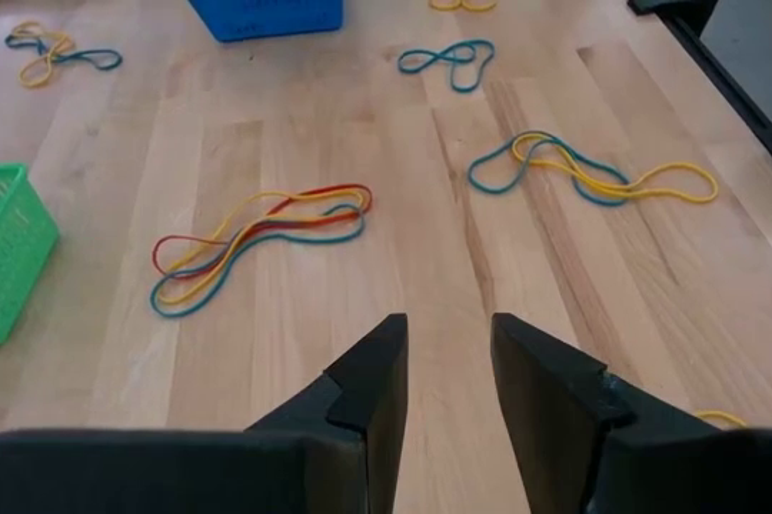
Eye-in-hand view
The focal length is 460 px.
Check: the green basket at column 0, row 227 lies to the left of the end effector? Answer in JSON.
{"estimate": true}
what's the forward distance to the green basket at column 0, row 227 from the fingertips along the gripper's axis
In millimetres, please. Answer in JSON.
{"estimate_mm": 166}
